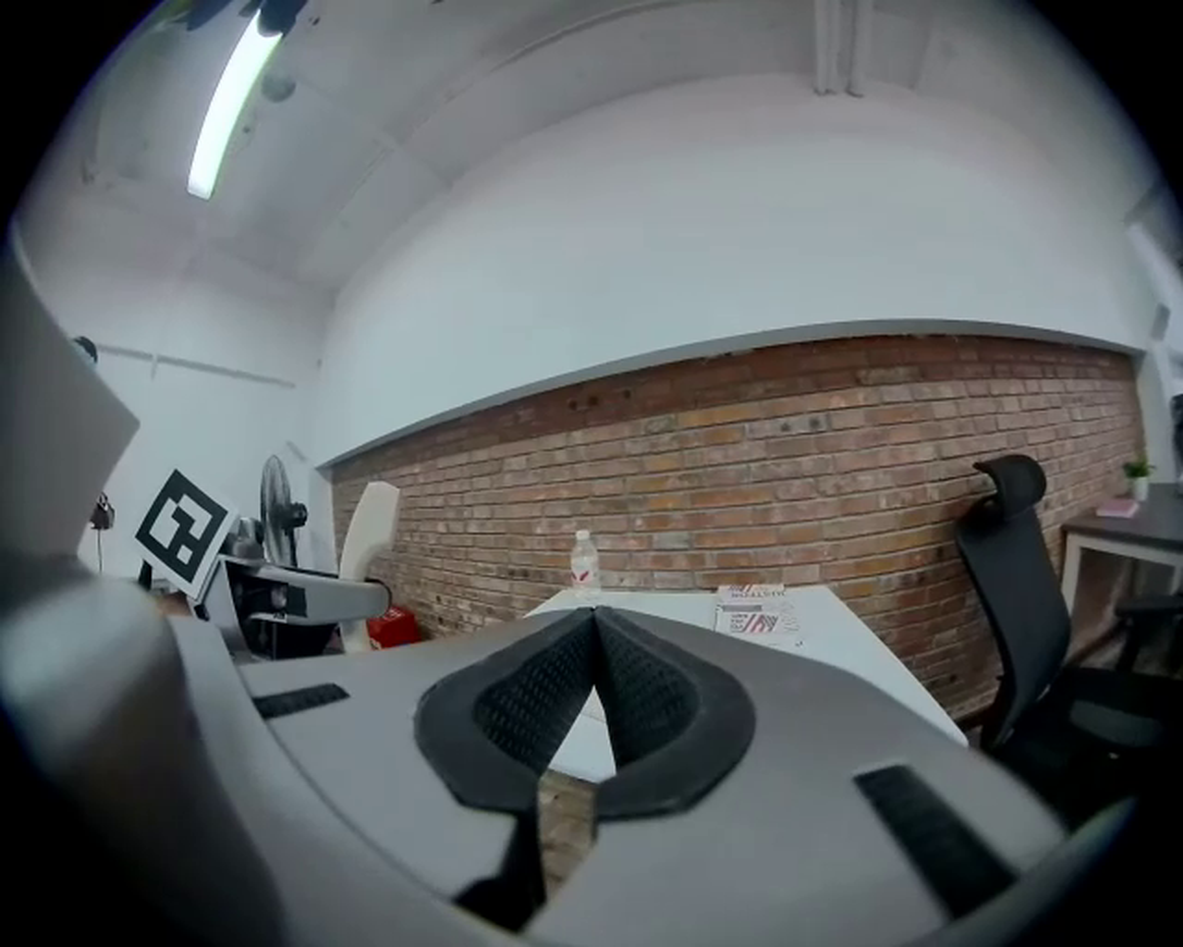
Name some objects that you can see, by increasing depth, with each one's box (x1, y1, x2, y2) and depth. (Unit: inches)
1. white chair: [338, 481, 399, 653]; 7.3 in
2. clear plastic bottle: [571, 529, 601, 599]; 26.5 in
3. red box: [366, 605, 423, 649]; 43.6 in

